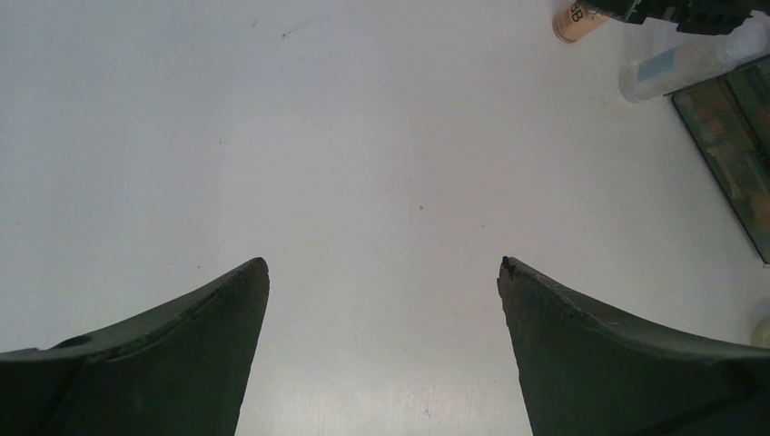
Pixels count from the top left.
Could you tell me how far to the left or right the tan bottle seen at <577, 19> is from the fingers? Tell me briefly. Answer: Close to 192 millimetres to the right.
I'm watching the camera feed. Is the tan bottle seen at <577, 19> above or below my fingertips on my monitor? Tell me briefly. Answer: In the shot, the tan bottle seen at <577, 19> is above the fingertips.
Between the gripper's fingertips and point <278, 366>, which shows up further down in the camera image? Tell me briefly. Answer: In the camera image, point <278, 366> appears further down.
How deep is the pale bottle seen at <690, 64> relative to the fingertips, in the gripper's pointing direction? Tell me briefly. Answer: The pale bottle seen at <690, 64>: 257 millimetres.
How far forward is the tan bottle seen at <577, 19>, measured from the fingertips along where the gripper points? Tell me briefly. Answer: About 314 millimetres along the axis.
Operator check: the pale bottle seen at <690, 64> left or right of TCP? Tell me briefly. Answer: Right for the pale bottle seen at <690, 64>.
